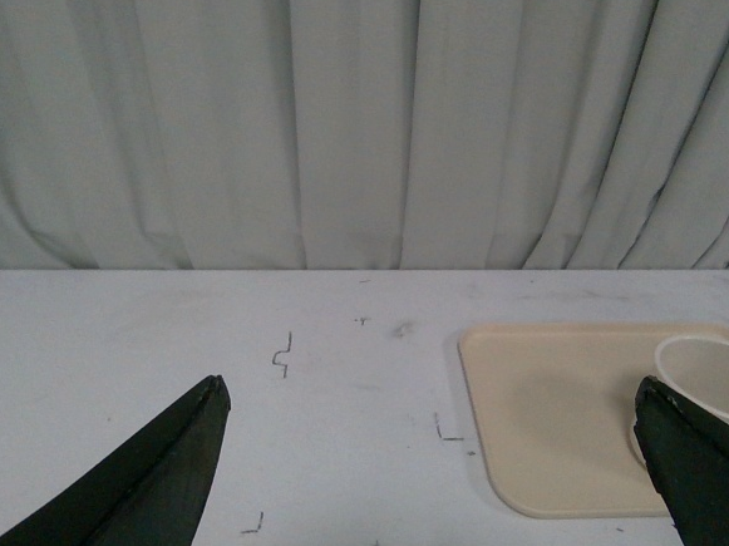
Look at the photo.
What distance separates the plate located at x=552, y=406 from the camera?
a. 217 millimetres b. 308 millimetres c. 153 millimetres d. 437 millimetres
d
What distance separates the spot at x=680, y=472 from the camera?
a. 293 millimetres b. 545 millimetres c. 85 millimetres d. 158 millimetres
c
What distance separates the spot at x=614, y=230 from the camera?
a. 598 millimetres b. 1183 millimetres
a
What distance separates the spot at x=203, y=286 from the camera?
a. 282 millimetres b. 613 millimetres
b
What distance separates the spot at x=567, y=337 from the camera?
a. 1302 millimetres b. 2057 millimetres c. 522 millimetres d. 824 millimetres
c
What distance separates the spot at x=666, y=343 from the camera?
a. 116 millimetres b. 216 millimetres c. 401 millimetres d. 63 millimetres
c
